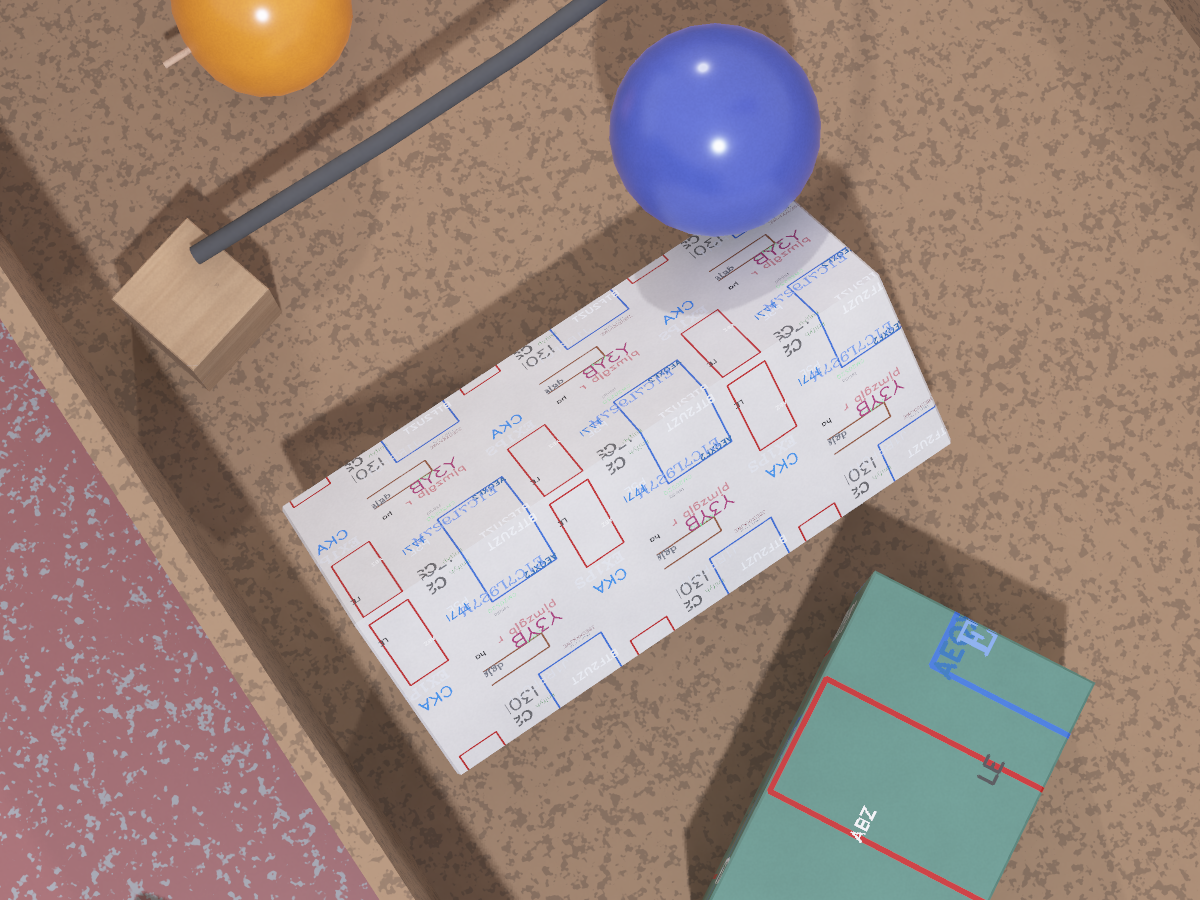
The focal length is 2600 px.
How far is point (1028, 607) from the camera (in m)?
0.881
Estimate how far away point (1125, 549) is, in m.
0.884
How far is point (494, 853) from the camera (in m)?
0.867
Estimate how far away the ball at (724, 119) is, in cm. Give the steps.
True span ≈ 6.5 cm
Edge pixels: (640, 205), (789, 55)
Span in the image = √((789 − 640)² + (205 − 55)²) = 211 px
Distance from the camera = focal length × true span / span in the image = 2600 × 6.5 / 211 = 80.1 cm
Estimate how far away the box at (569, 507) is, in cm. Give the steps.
True span ≈ 19.1 cm
Edge pixels: (367, 643), (887, 296)
Span in the image = √((887 − 367)² + (643 − 296)²) = 625 px
Distance from the camera = focal length × true span / span in the image = 2600 × 19.1 / 625 = 79.5 cm
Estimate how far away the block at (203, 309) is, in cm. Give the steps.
True span ≈ 4.7 cm
Edge pixels: (149, 259), (247, 349)
Span in the image = √((247 − 149)² + (349 − 259)²) = 133 px
Distance from the camera = focal length × true span / span in the image = 2600 × 4.7 / 133 = 91.9 cm
